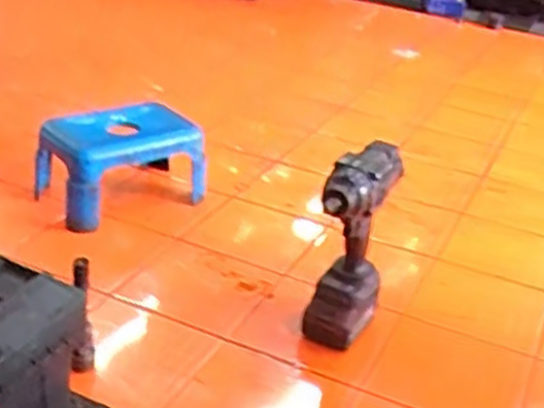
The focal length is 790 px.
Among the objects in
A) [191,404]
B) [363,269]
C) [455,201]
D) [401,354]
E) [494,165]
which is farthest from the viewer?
[494,165]

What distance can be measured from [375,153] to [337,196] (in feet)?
0.35

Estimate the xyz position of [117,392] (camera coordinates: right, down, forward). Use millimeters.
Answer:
(-202, 246, 1036)

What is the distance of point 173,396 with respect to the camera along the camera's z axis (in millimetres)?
1065

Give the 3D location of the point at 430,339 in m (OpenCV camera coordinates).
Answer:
(0.250, 0.215, 1.258)

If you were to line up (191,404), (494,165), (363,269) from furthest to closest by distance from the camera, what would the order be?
(494,165)
(363,269)
(191,404)

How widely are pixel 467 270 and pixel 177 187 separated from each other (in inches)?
23.32

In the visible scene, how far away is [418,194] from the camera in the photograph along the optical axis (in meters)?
1.73

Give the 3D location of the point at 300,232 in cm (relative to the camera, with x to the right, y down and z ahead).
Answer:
(5.6, 5.6, 158.1)

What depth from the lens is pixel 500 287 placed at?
1.39 m

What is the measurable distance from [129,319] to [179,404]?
175mm

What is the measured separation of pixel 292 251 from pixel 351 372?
12.41 inches

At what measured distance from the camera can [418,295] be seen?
1481mm

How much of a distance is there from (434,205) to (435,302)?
282 mm

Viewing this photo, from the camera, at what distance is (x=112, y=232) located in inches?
57.14

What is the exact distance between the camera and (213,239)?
1636 mm

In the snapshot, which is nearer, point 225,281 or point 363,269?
point 363,269

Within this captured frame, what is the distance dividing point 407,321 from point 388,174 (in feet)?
0.95

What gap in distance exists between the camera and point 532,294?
137.4cm

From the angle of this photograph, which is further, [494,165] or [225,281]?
[494,165]

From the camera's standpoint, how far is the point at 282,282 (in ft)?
4.32

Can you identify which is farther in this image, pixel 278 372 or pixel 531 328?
pixel 531 328

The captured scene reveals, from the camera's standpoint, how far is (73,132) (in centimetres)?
144.0
